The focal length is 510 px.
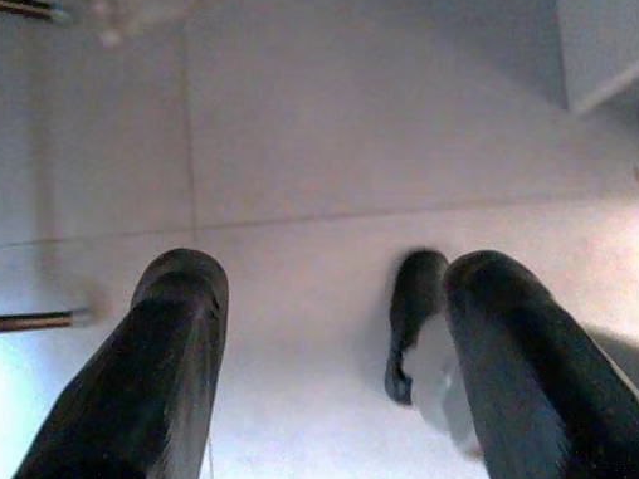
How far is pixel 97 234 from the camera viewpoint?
661mm

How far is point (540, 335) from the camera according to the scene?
0.071 meters

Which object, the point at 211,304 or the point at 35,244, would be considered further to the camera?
the point at 35,244

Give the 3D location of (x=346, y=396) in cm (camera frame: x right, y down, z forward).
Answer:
(3.3, 19.4, 62.6)

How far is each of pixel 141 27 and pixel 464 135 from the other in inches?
17.31

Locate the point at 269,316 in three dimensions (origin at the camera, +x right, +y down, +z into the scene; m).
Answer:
(-0.062, 0.096, 0.637)

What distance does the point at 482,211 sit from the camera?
2.038 feet

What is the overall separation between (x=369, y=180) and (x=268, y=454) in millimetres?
364

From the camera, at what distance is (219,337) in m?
0.096

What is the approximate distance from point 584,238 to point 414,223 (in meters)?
0.201

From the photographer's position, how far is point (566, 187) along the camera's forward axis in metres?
0.616

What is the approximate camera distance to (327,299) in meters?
0.631

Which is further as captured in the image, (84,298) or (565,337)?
(84,298)

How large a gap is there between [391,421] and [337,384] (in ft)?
0.262

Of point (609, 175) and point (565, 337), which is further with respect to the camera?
point (609, 175)

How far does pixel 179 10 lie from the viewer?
664 mm

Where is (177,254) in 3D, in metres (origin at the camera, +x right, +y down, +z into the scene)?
(-0.028, 0.003, 0.099)

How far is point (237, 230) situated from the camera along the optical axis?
0.645 metres

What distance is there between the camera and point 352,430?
62.5 centimetres

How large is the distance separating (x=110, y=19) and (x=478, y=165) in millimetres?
514

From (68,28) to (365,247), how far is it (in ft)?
1.609
